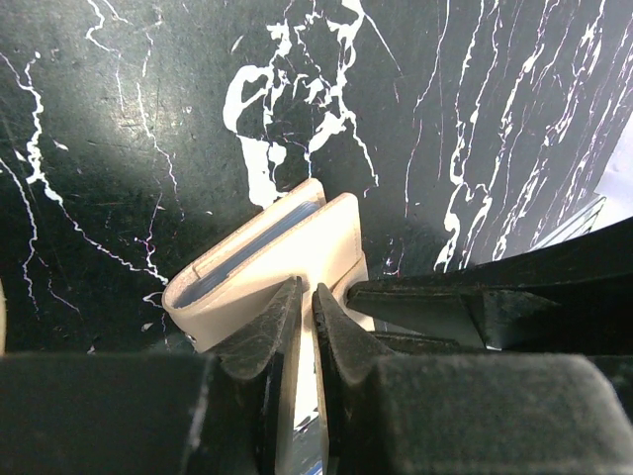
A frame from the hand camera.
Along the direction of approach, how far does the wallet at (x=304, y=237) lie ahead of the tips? 0.3 in
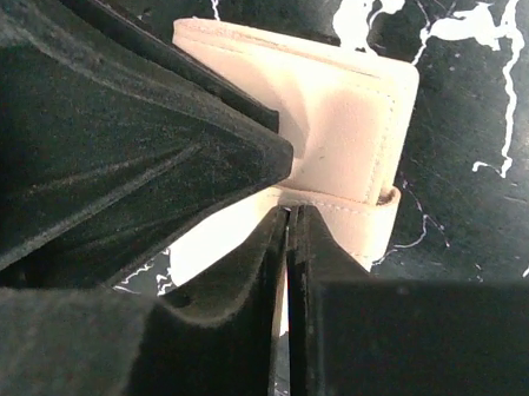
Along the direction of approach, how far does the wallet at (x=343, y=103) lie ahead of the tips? 0.6 in
